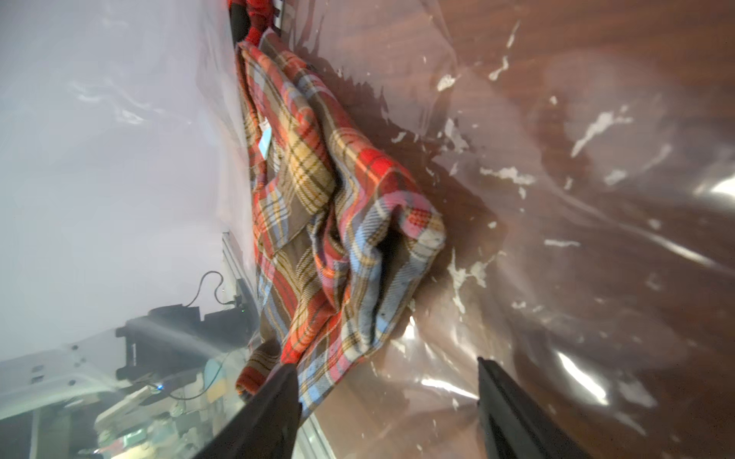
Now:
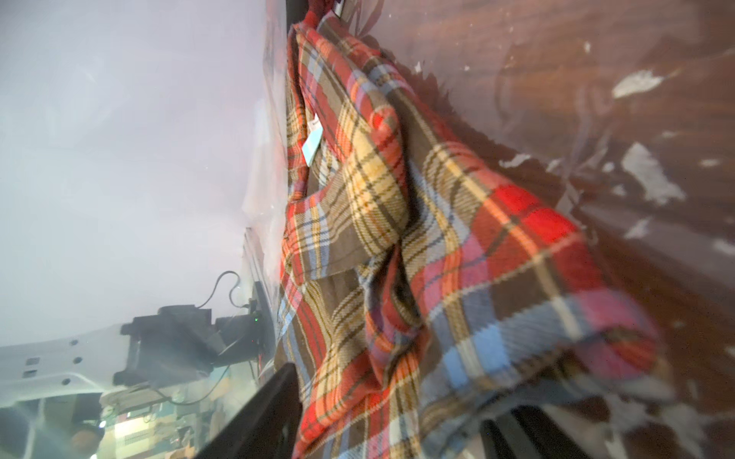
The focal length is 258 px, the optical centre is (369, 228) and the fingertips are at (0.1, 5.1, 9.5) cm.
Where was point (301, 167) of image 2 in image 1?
[261, 162]
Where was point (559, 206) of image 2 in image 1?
[421, 162]
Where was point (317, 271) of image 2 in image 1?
[281, 240]
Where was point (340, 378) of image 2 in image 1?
[307, 313]
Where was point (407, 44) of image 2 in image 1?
[331, 54]
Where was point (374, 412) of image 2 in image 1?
[332, 330]
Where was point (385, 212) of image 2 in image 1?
[315, 180]
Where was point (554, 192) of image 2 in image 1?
[418, 154]
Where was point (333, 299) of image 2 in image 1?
[295, 258]
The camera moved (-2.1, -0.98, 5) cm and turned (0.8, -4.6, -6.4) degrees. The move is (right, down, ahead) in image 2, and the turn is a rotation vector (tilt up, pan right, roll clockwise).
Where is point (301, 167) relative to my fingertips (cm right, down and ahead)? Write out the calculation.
Match in image 1: (261, 162)
Lens distortion: small
Corrected for the turn = (261, 162) rotated by (-0.8, 4.6, 6.4) degrees = (292, 158)
Disparity in x = 292 − 301 = -9 px, too small to triangulate
Estimated depth ≈ 22.5 cm
Right of the camera ≈ -5.9 cm
Down from the camera ≈ -4.9 cm
From the fingertips = (right, down, depth) − fingertips = (-5.9, -4.9, 22.5) − (0.1, 5.1, 9.5) = (-6.0, -10.0, 13.0) cm
Between the fingers? no
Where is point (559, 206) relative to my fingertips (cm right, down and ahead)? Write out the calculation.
Match in image 1: (421, 162)
Lens distortion: small
Corrected for the turn = (421, 162) rotated by (-0.8, 4.6, 6.4) degrees = (450, 172)
Disparity in x = 450 − 559 = -109 px
Pixels from centre = 450 − 369 = 81 px
Depth = (focal length × move right − pixels from centre × move ahead) ÷ disparity = (258 × (-2.1) − 81 × 5) ÷ (-109) = (-541.8 − 405) ÷ (-109) = -946.8 ÷ (-109) = 8.7 cm
Right of the camera = (x − centre x) × depth ÷ focal length = (559 − 369) × 8.7 ÷ 258 = 6.4 cm
Down from the camera = (y − centre y) × depth ÷ focal length = (206 − 228) × 8.7 ÷ 258 = -0.7 cm
From the fingertips = (right, down, depth) − fingertips = (6.4, -0.7, 8.7) − (0.1, 5.1, 9.5) = (6.3, -5.8, -0.8) cm
Between the fingers? no
